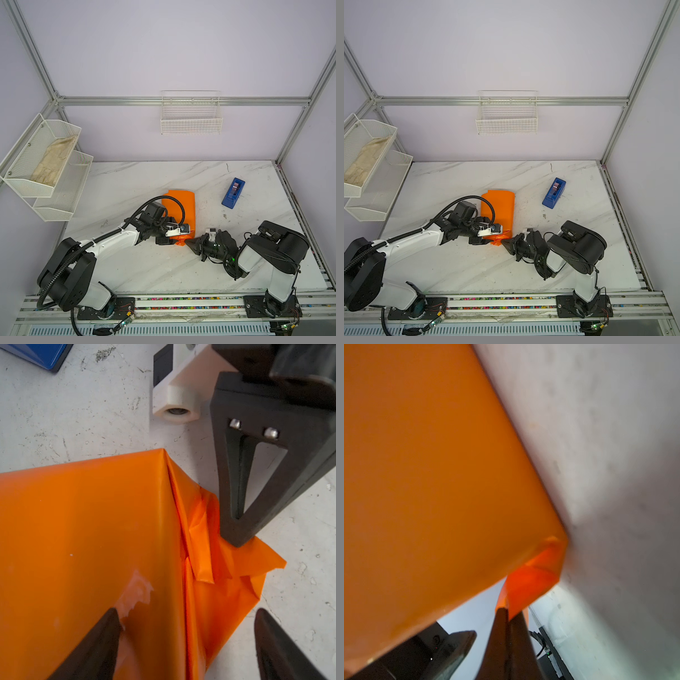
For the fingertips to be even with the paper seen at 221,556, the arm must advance 4.9 centimetres.
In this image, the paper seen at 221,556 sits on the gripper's right.
